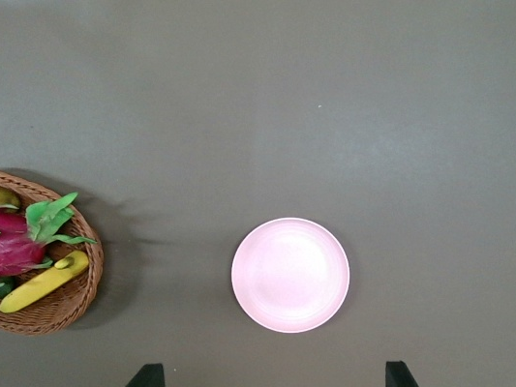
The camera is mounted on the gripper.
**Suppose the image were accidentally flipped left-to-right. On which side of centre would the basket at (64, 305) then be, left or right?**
Right.

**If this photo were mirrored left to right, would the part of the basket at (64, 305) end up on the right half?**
Yes.

